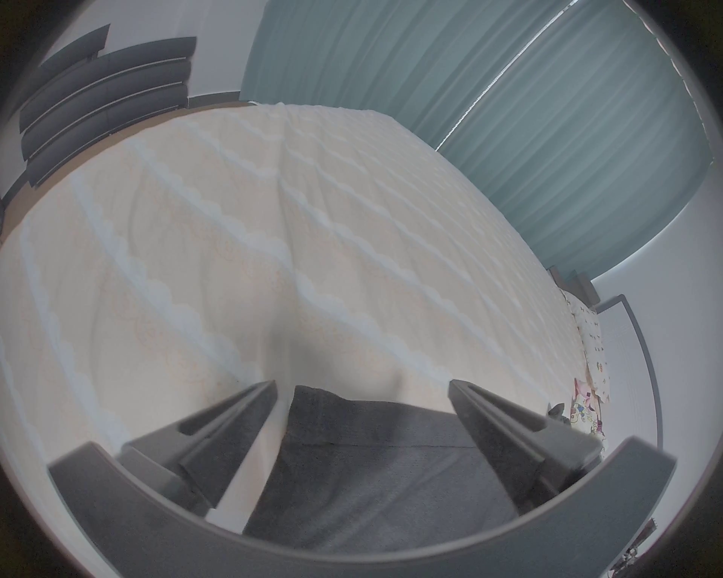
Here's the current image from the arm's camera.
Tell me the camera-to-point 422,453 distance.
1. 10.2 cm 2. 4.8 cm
1
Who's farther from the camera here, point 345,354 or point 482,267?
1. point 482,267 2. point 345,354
1
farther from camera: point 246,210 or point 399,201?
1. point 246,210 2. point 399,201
2
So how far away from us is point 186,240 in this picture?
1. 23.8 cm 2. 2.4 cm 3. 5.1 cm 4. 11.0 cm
4
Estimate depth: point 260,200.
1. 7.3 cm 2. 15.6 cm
2
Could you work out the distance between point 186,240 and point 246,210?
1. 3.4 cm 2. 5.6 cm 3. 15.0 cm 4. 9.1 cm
2
